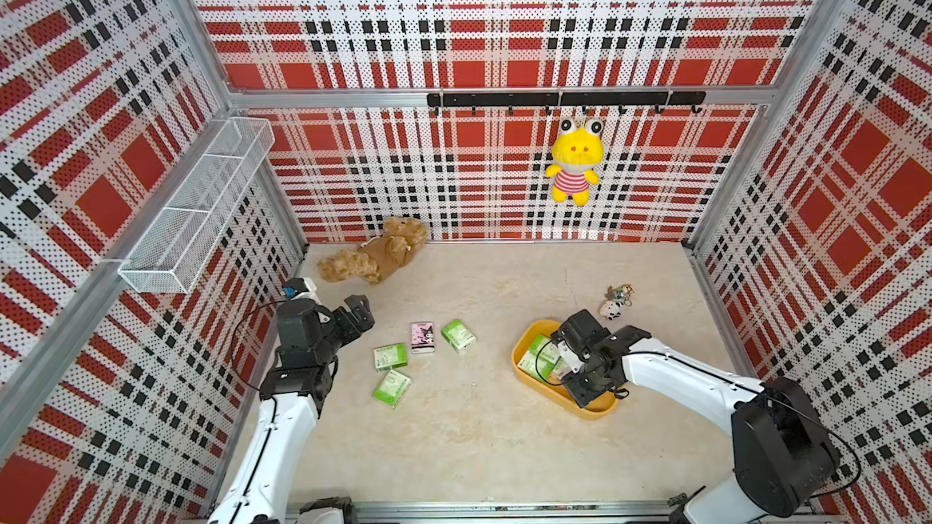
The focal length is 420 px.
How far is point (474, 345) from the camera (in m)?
1.006
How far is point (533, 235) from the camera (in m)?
1.289
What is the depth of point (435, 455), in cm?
86.1
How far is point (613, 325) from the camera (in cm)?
106.2
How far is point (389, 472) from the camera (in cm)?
84.0
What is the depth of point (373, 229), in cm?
125.9
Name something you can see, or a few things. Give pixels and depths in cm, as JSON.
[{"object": "green tissue pack", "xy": [392, 356], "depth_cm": 97.3}, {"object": "pink tissue pack", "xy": [422, 334], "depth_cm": 101.3}, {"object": "brown teddy bear", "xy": [401, 238], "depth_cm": 106.9}, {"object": "small keychain toy", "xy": [610, 308], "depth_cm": 106.9}]
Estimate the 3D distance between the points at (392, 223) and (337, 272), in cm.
21.8
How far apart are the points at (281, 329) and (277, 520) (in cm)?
25.7
